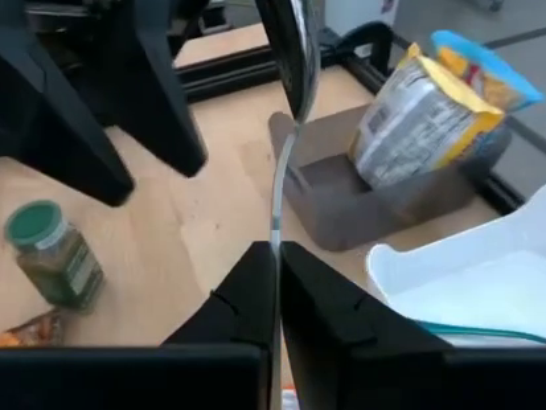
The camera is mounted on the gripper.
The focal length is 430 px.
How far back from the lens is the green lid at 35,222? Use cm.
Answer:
approximately 32.4 cm
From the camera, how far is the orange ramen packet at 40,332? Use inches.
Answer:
approximately 14.3 in
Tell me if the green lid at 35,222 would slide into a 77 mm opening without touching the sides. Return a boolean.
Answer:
true
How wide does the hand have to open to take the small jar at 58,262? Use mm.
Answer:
approximately 51 mm
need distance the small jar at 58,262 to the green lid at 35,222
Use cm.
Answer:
approximately 3.6 cm
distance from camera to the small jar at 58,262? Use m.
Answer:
approximately 0.331 m
